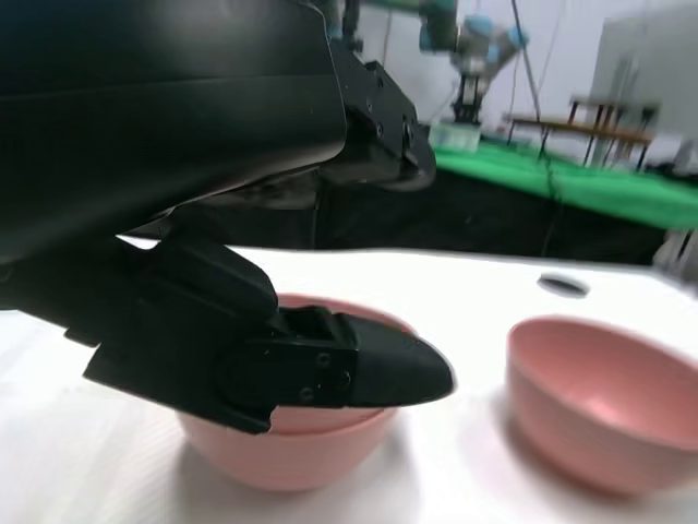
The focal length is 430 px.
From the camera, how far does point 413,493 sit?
21.4 cm

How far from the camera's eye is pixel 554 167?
0.983m

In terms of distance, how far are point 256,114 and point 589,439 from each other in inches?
8.36

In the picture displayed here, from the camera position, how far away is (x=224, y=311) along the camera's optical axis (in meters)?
0.090

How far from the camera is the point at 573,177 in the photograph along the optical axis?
920 mm

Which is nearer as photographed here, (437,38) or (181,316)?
(181,316)

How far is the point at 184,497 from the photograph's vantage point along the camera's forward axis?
196 mm

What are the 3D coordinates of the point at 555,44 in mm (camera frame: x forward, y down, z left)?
(1795, -914, -843)

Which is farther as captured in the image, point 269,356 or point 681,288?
point 681,288

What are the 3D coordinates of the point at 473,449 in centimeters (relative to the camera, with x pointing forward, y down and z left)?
(24.9, 10.8, -6.9)

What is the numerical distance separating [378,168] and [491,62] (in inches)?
51.07

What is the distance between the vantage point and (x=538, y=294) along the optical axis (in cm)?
49.8

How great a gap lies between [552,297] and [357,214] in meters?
0.449

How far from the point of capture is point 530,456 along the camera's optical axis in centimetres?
24.8

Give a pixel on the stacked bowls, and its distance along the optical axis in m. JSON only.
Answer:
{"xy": [290, 441], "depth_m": 0.165}

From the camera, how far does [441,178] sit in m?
0.832

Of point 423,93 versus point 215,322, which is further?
point 423,93

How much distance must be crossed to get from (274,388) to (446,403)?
21.7cm
